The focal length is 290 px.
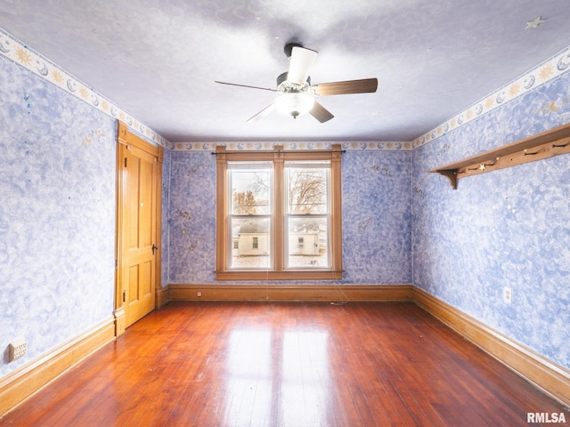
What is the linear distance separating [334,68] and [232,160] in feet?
8.49

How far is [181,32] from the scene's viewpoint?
1913mm

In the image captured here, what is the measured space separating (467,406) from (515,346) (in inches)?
35.9

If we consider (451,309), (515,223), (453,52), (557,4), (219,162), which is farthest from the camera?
(219,162)

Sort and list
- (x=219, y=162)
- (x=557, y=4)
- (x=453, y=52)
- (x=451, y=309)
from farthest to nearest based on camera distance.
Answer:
(x=219, y=162) → (x=451, y=309) → (x=453, y=52) → (x=557, y=4)

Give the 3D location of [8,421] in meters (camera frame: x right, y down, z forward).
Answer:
(-1.78, 1.34, 1.89)

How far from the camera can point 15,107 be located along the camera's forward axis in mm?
2053

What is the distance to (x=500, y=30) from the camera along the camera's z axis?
1896 mm

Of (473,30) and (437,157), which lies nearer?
(473,30)

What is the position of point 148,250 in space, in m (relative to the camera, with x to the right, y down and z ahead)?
(-1.86, 0.50, 3.99)

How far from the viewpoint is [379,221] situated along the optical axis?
15.1 feet

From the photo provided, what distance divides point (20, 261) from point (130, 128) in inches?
78.5

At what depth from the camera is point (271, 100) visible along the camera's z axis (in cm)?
302

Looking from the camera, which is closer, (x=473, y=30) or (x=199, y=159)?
(x=473, y=30)

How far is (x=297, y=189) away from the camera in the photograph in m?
4.71

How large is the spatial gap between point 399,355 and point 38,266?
3.16 m

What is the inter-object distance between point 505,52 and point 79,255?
387 cm

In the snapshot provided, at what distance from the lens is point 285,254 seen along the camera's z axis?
4.66 m

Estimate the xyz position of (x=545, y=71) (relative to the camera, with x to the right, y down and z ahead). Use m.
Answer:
(2.02, -1.10, 2.28)

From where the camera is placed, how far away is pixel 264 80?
2.54 m

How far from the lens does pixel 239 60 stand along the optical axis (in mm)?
2230

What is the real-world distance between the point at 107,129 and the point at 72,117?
1.64 feet

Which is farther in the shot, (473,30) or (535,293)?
(535,293)
